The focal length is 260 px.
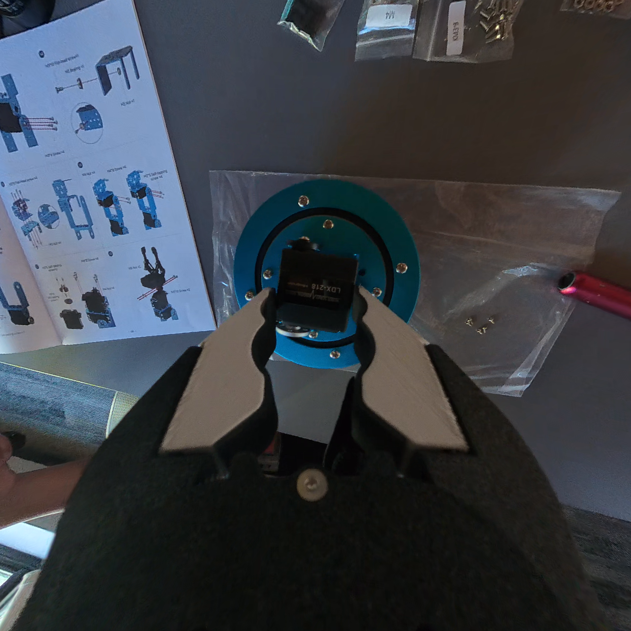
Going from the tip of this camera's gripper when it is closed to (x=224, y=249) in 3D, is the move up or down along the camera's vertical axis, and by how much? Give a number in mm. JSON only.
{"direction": "up", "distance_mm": 47}

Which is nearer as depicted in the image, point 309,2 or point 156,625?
point 156,625

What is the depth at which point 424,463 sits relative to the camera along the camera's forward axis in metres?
0.059

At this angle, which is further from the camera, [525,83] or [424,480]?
[525,83]

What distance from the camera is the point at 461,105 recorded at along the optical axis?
0.627ft

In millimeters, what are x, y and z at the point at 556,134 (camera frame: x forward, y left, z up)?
(185, -169, 126)

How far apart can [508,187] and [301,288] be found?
0.184 m

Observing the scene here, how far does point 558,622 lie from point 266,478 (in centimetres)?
4.7

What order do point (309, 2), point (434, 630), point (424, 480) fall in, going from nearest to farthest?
1. point (434, 630)
2. point (424, 480)
3. point (309, 2)

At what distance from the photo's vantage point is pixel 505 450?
6.1cm

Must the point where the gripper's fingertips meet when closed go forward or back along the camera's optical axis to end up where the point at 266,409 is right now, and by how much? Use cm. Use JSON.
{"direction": "back", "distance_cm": 8.1}

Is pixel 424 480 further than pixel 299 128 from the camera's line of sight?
No

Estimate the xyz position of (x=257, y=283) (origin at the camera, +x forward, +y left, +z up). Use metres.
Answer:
(0.180, 0.040, 0.022)

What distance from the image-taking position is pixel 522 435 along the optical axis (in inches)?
9.81

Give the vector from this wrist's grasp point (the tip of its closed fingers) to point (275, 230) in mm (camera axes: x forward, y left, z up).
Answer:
(16, 24, 39)

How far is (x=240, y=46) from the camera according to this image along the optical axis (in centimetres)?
20.7

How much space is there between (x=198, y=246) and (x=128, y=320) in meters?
0.127

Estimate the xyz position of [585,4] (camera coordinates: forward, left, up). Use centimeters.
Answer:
(16.5, -16.8, 19.4)

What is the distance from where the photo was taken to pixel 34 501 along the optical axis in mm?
349

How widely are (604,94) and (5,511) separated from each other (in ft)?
2.301

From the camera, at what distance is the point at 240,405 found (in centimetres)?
7.2

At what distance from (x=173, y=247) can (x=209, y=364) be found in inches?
8.84

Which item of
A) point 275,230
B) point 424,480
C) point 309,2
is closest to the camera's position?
point 424,480

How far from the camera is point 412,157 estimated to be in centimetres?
20.6

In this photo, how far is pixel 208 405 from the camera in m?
0.072

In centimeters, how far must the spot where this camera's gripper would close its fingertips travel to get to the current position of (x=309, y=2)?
21.2

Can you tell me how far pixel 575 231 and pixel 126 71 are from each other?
387 millimetres
